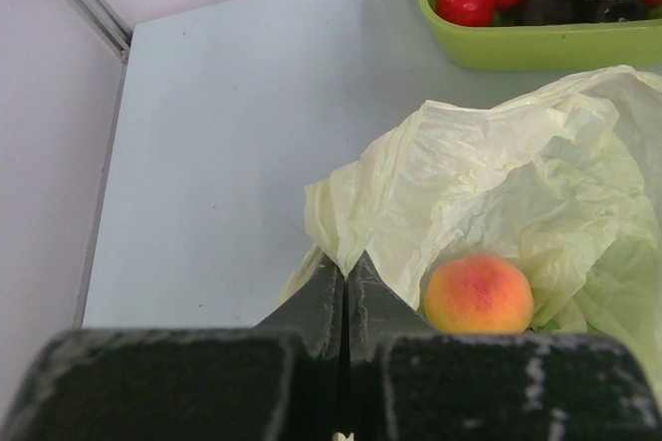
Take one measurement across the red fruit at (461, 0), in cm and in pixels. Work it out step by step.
Physical size ≈ 5.9 cm
Opposite edges: (437, 0), (493, 0)
Size in the image = 493 − 437 = 56 px
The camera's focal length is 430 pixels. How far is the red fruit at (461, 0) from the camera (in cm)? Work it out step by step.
Depth = focal length × physical size / size in the image = 430 × 5.9 / 56 = 45.3 cm
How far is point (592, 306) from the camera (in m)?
0.326
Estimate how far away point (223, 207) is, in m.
0.467
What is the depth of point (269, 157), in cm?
48.4
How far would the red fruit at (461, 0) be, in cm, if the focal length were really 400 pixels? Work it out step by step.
Depth = focal length × physical size / size in the image = 400 × 5.9 / 56 = 42.1 cm
